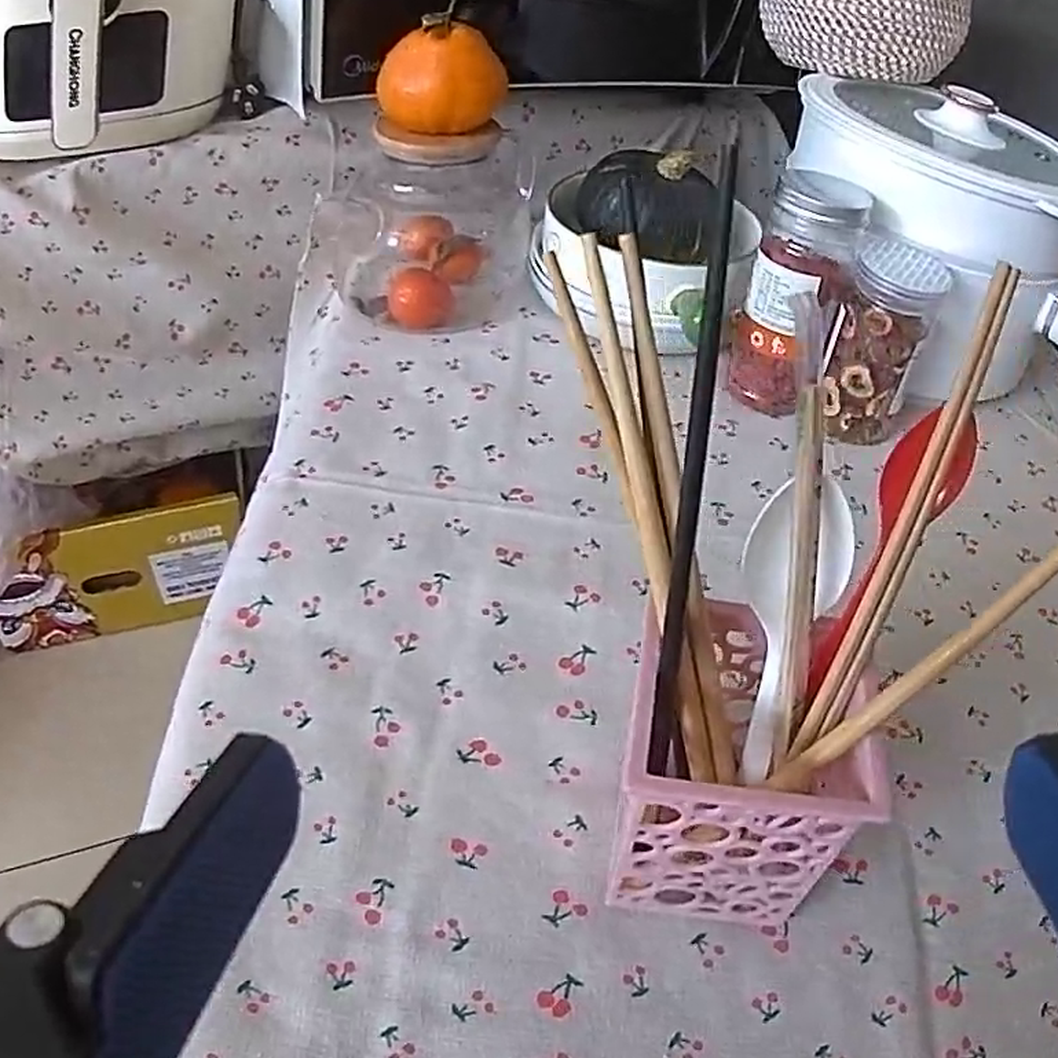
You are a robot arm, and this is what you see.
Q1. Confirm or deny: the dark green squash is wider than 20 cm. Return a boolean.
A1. False

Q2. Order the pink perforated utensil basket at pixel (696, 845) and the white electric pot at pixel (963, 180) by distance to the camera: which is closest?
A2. pink perforated utensil basket

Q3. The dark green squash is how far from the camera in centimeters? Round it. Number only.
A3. 52

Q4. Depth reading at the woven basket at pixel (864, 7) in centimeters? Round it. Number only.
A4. 50

